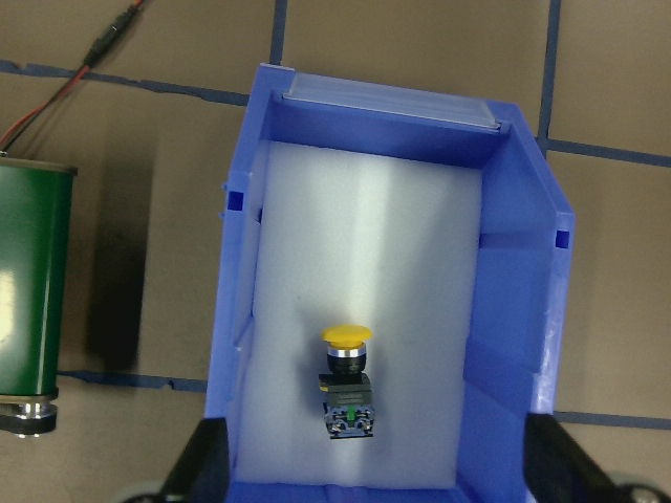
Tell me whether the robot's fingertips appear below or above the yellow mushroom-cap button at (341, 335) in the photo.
The robot's fingertips appear below the yellow mushroom-cap button at (341, 335) in the photo.

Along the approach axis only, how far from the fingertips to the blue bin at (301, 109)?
About 19.9 centimetres, forward only.

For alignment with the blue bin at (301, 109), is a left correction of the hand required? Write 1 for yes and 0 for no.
1

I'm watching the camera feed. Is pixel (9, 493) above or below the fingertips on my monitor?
Pixel (9, 493) appears below the fingertips in the image.

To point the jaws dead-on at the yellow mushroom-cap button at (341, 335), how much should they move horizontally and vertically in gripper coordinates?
It's 1.0 centimetres to the left and 2.7 centimetres down in the gripper's frame.

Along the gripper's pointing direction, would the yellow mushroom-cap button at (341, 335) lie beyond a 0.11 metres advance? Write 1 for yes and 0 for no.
1

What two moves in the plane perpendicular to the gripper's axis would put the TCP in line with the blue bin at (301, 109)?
The in-plane displacement from the gripper axis to the blue bin at (301, 109) amounts to 3.8 centimetres to the left and 13.6 centimetres up.

